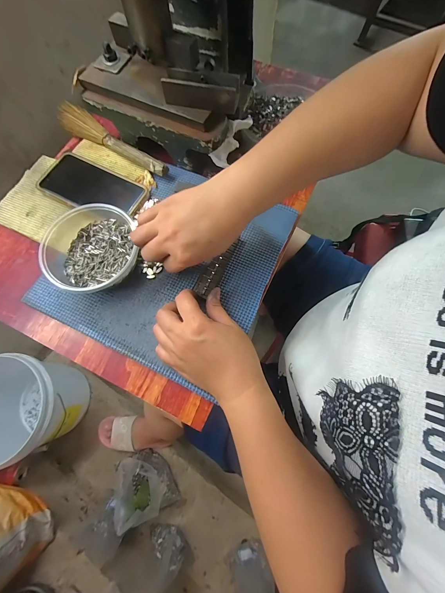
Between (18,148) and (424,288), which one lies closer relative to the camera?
(424,288)

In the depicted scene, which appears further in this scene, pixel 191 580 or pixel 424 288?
pixel 191 580

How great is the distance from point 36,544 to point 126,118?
95.4 cm

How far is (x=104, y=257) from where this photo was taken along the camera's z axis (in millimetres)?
326

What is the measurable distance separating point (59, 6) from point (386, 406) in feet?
2.428

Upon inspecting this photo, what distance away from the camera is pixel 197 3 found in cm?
32.6

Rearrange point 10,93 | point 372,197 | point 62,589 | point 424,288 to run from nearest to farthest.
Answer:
point 424,288 → point 10,93 → point 62,589 → point 372,197

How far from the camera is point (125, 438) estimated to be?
0.839 meters

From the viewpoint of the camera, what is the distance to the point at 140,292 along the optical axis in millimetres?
335

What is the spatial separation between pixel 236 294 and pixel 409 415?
209 millimetres

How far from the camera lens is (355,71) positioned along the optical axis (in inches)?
9.56

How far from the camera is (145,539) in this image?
80.6 centimetres

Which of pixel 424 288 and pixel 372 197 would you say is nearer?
pixel 424 288

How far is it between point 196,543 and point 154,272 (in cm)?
90.0

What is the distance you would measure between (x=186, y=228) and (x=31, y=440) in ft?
2.352

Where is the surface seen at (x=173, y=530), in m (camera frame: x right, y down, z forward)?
(-0.146, 0.689, 0.779)

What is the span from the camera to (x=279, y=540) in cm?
23.4

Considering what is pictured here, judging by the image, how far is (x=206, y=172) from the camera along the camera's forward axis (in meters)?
0.393

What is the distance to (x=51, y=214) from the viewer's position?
0.379 m

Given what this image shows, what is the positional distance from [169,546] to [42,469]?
45.1cm

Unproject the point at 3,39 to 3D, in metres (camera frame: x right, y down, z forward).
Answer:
(-0.361, -0.424, 0.425)

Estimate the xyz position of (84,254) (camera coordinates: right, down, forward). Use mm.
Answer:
(-174, -53, 329)

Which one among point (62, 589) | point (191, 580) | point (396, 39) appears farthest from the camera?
point (396, 39)
